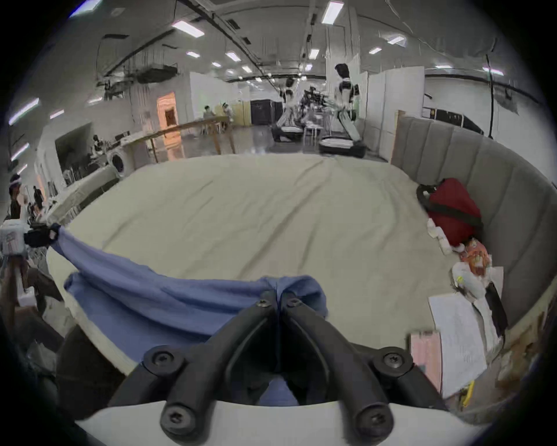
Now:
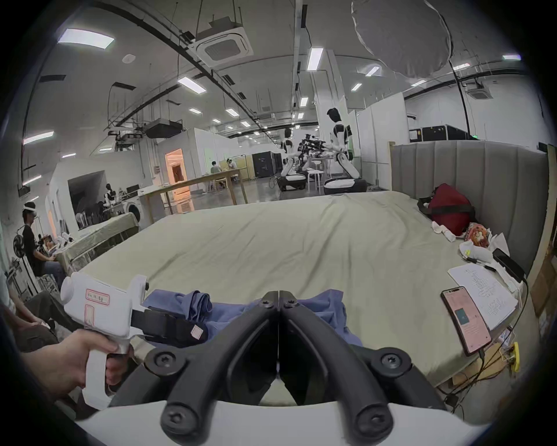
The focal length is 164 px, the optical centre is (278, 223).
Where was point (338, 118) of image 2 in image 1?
[347, 75]
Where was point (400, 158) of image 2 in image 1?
[407, 131]
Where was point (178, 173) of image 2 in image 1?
[171, 117]
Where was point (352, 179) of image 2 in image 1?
[351, 141]
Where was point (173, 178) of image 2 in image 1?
[165, 122]
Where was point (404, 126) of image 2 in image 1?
[419, 100]
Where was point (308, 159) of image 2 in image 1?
[308, 112]
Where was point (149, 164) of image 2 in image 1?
[140, 110]
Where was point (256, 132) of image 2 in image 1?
[258, 79]
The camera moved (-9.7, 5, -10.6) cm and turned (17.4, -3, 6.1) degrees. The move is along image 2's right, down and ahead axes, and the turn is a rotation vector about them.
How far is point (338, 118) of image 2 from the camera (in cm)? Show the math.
Same point in image 1: (347, 75)
Lens distortion: too large to triangulate
Estimated depth ≈ 218.6 cm
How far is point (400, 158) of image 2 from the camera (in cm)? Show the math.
Same point in image 1: (407, 131)
Lens distortion: too large to triangulate
Estimated depth ≈ 85.0 cm
